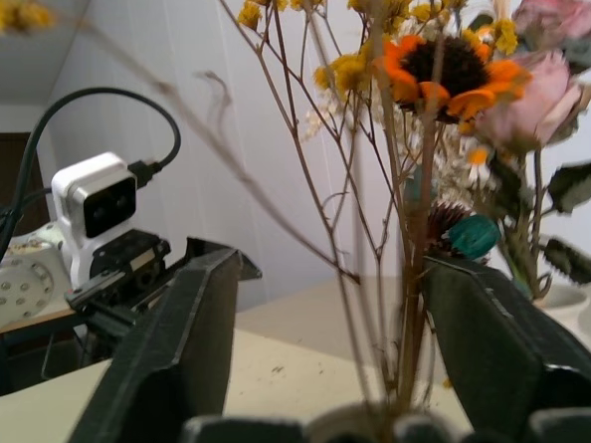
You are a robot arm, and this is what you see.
Give the depth of the spot at (392,91) relative to the camera. A rough figure will do. Say it as you would aloud.
Answer:
one hundred twenty millimetres
Need depth of the spot at (62,283) from the camera. A rough figure will do. Say it as you would aloud.
Answer:
three hundred fourteen millimetres
I'm trying to figure out how much farther back the spot at (154,252) is than the spot at (174,418). Any idea? A rough figure will do. Say it as you would aloud.
Answer:
two hundred two millimetres
Estimate depth: the spot at (480,307). A rough figure will do. Say it as you would aloud.
Answer:
seventy-three millimetres
